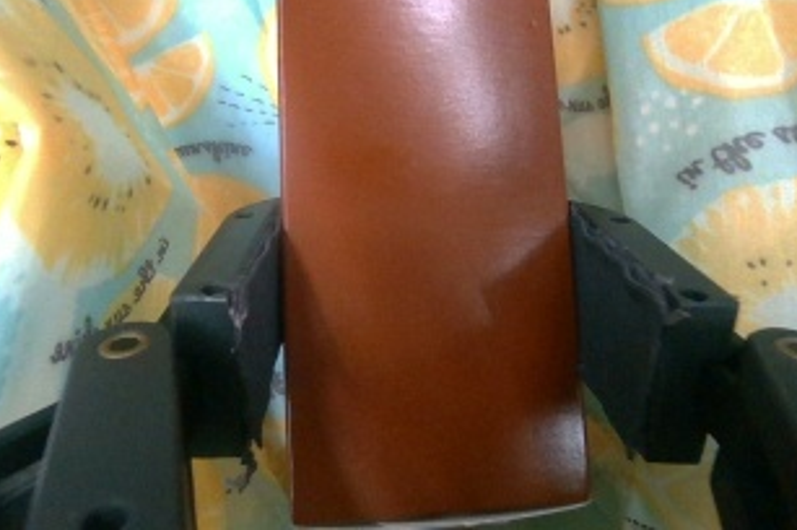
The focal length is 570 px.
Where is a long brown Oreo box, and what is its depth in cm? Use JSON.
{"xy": [434, 432], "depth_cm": 8.3}
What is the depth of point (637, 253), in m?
0.076
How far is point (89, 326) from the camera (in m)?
0.089
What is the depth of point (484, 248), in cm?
8.8
